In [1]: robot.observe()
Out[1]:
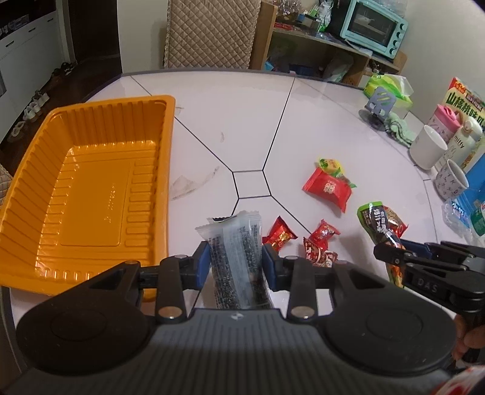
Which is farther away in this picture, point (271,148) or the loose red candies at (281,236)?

point (271,148)

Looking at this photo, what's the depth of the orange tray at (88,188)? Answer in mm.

approximately 263 mm

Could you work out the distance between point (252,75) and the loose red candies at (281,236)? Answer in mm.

approximately 447 mm

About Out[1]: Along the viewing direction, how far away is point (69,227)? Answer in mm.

approximately 226 mm

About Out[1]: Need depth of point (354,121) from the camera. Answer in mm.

approximately 476 mm

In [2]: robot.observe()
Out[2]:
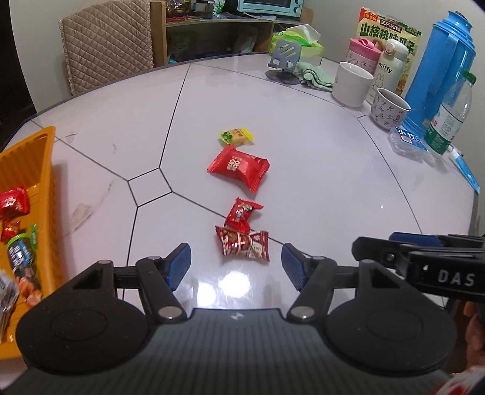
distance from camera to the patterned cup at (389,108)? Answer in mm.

approximately 360 mm

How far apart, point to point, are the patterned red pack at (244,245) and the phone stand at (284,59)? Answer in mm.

approximately 435 mm

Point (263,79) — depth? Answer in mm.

approximately 478 mm

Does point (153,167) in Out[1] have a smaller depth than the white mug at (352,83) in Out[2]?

yes

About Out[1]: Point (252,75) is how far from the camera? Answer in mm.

approximately 526 mm

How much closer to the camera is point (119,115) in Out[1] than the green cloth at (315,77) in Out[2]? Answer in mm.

171 mm

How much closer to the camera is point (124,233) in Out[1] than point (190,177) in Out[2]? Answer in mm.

38 mm

